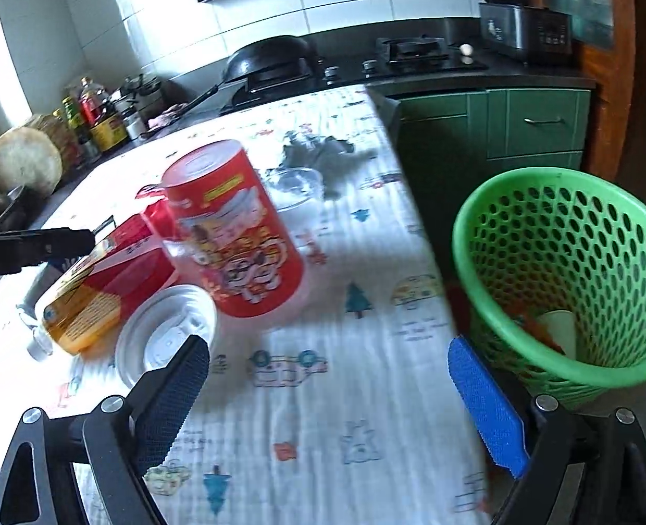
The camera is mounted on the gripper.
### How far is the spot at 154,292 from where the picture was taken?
I'd estimate 255 mm.

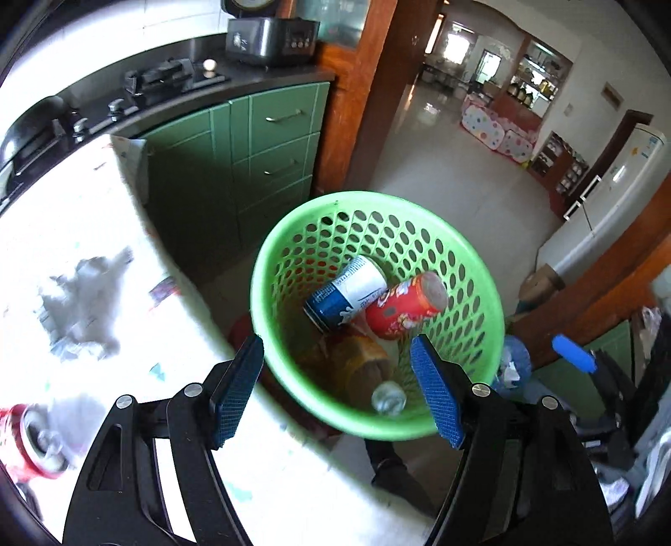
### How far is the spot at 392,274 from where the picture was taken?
I'd estimate 400 mm.

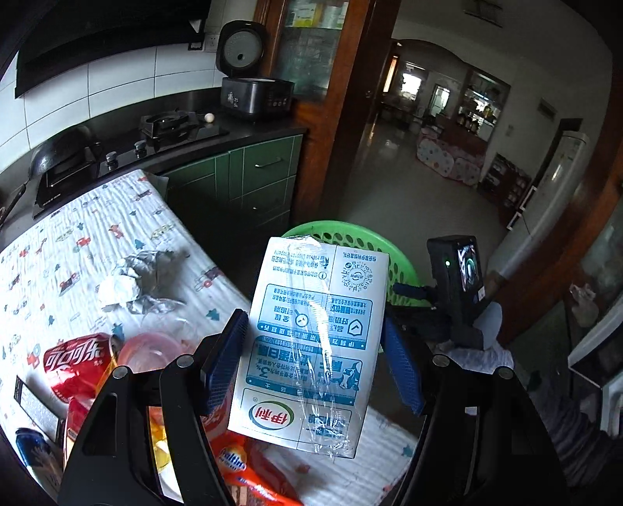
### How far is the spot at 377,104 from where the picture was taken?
I'd estimate 4390 mm.

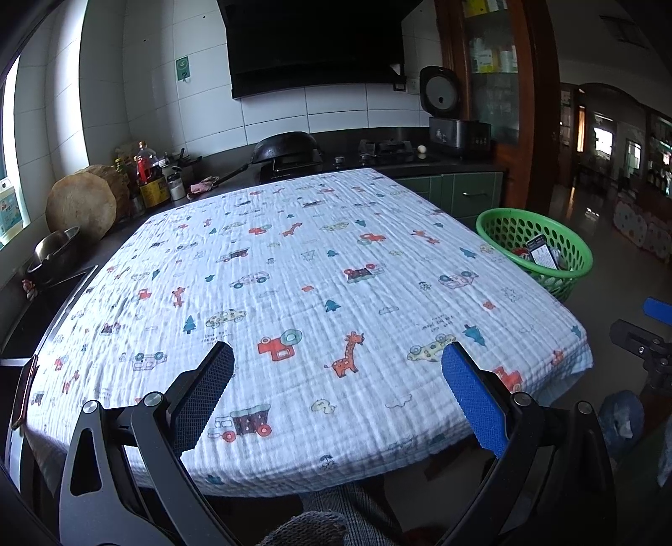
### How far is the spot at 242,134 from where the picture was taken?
I'd estimate 1122 mm.

